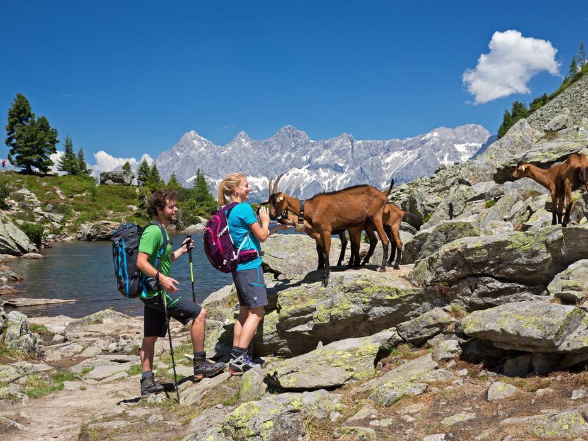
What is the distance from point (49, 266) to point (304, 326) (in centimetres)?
3625

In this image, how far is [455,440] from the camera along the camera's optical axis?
4.26 m

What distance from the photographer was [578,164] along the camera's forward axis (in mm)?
11217

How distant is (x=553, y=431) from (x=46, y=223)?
78650 mm

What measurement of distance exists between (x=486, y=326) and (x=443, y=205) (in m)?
17.0

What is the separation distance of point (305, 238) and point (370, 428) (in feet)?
37.0

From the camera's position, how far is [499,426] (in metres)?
4.33

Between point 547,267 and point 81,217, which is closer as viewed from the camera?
point 547,267

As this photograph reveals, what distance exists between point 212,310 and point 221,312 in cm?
111

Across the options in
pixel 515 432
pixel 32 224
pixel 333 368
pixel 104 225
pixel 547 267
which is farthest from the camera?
pixel 104 225

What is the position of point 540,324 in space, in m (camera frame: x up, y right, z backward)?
(-1.35, 3.21, -5.35)

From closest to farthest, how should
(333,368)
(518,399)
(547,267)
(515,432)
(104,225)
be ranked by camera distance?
(515,432), (518,399), (333,368), (547,267), (104,225)

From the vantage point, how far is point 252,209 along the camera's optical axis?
7105 mm

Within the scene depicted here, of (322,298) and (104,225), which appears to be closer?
(322,298)

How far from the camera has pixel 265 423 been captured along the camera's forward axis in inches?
187

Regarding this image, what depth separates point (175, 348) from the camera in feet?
39.4

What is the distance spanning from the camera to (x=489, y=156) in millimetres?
28911

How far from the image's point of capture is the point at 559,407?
14.9ft

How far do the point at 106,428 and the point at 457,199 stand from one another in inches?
805

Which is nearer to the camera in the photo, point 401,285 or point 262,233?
point 262,233

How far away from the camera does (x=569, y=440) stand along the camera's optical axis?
3867 mm

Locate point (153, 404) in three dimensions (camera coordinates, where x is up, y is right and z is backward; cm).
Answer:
(-330, -251, -716)

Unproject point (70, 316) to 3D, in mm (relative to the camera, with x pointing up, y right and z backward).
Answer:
(-4733, -11012, -19610)
